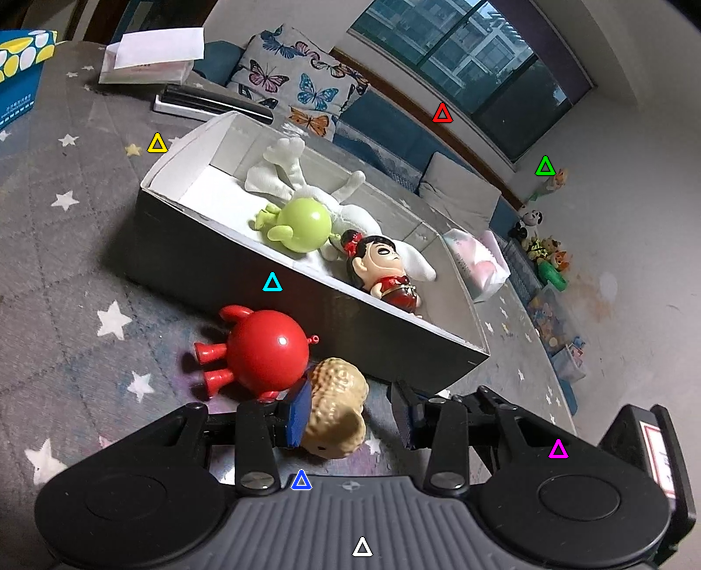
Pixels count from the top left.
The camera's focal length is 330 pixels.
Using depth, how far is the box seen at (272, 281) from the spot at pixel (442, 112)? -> 105.2 inches
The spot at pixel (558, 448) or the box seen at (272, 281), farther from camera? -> the box seen at (272, 281)
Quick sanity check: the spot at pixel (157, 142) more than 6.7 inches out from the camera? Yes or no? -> yes
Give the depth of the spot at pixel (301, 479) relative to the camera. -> 2.4 inches
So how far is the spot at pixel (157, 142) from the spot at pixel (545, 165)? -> 123.7 inches
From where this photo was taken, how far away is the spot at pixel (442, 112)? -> 86.9 inches
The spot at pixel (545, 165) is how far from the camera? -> 95.2 inches
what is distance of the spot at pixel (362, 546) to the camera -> 1.7 inches
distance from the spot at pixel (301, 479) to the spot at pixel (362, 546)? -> 0.9 inches
